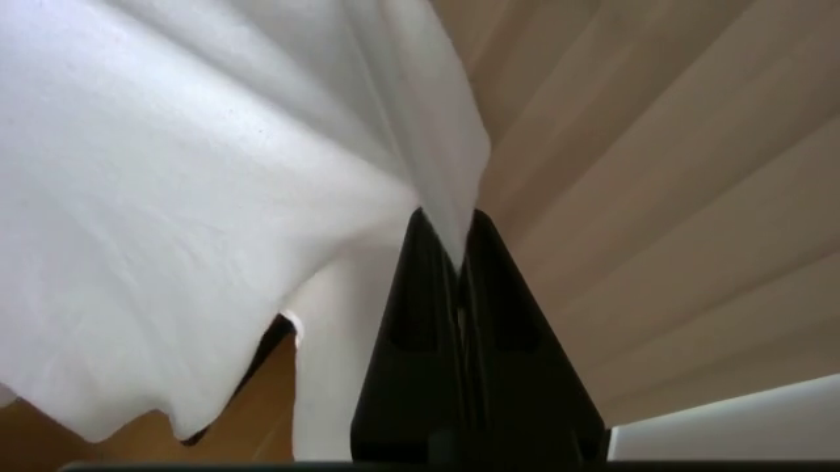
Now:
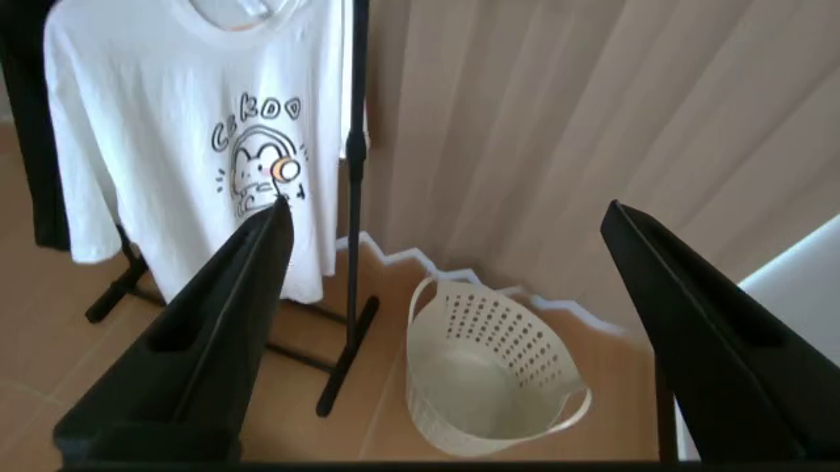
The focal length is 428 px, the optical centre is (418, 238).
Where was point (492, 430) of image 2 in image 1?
out of view
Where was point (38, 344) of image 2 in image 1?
out of view
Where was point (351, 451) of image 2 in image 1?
out of view
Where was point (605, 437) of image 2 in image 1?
out of view
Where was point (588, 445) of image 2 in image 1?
out of view
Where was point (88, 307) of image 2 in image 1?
out of view
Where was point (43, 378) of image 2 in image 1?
out of view
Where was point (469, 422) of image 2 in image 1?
out of view
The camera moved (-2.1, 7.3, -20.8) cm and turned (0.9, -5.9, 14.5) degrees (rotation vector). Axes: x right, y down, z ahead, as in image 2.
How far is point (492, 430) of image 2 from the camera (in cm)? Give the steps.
Same point in image 1: out of view, so can't triangulate
Depth ≈ 117.3 cm
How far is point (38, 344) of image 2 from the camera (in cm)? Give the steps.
Same point in image 1: out of view, so can't triangulate
Depth ≈ 112.8 cm
